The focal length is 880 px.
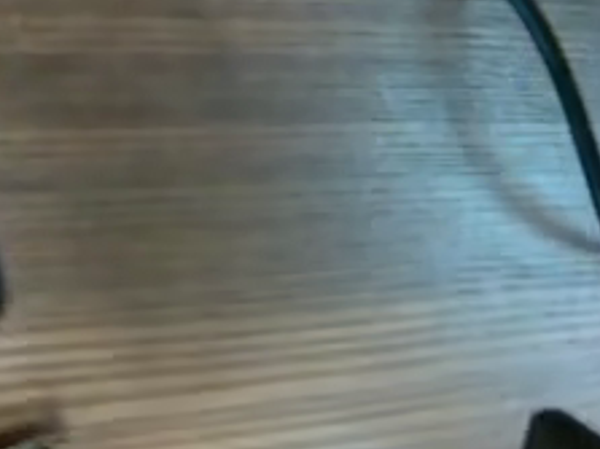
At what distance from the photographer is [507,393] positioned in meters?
0.236

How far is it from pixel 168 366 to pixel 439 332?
0.212 ft

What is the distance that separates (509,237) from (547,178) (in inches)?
0.63

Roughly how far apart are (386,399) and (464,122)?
0.263ft

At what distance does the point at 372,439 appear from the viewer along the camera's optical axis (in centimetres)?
22.8

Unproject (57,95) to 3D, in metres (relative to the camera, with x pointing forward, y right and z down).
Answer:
(0.133, -0.038, -0.020)

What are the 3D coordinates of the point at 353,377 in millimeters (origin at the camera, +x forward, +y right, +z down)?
(208, 12, 35)

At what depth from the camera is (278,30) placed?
140 mm

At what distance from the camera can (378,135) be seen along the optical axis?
162 mm

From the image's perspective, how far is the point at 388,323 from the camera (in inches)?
7.87

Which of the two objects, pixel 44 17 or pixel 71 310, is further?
pixel 71 310

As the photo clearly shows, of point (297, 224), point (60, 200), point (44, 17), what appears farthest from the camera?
point (297, 224)

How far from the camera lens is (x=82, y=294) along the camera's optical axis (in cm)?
16.2

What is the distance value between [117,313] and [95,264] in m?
0.014

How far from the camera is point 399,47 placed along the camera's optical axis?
0.151 meters

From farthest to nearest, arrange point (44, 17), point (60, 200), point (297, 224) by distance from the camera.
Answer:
point (297, 224), point (60, 200), point (44, 17)

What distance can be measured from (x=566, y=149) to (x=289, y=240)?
60 mm

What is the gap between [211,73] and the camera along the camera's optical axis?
0.141 metres

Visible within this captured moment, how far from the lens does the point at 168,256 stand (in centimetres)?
16.3

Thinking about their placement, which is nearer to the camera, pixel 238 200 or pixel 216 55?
pixel 216 55

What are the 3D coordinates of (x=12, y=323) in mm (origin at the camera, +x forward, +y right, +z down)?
(161, -54, 19)

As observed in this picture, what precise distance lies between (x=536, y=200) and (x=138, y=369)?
0.090 metres

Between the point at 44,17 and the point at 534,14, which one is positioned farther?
the point at 534,14
